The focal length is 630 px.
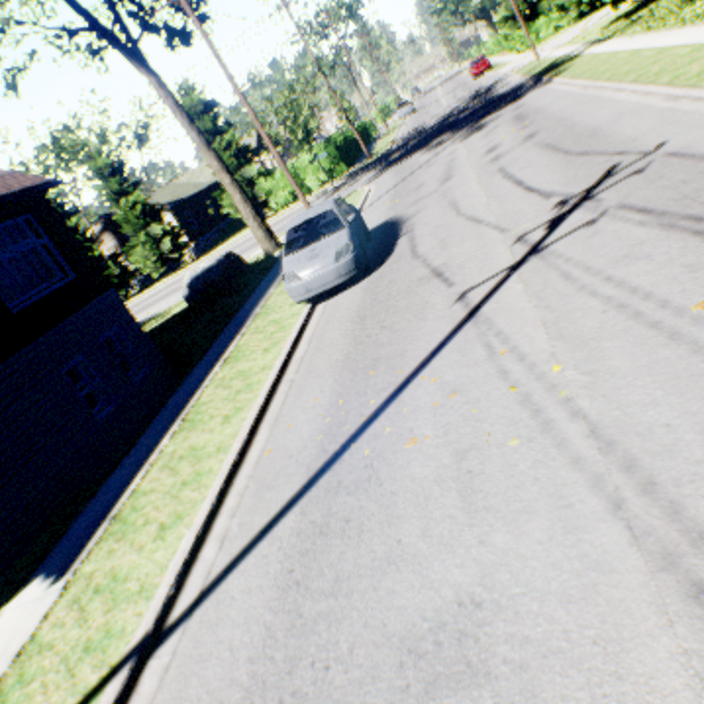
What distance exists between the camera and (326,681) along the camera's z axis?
14.6 ft

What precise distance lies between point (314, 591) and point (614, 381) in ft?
10.4

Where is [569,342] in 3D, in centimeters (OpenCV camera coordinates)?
(228, -12, 656)

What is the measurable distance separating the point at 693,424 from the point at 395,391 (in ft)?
12.6

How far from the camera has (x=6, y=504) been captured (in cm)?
1282

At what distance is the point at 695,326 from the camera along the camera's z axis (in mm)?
5581

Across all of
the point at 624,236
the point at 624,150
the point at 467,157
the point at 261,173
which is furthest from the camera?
the point at 261,173

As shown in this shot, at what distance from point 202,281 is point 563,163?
16.3 metres

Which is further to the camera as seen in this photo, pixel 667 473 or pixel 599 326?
pixel 599 326

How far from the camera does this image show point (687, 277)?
6.37 metres

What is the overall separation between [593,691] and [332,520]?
124 inches

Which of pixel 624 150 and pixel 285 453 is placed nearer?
pixel 285 453

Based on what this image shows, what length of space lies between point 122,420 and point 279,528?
38.0 ft

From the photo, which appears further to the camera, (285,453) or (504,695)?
(285,453)

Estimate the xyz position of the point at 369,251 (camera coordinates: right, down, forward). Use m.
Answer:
(0.46, -2.62, 16.10)

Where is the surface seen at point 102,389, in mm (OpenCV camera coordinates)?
(-6595, 944, 16745)

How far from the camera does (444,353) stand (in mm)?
8051

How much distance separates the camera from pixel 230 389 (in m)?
11.6

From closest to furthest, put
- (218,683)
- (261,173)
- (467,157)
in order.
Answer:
1. (218,683)
2. (467,157)
3. (261,173)

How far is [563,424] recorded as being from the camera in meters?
5.43

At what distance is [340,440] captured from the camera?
757cm

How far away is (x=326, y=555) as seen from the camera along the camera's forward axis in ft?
18.7

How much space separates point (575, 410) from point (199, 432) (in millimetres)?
6691
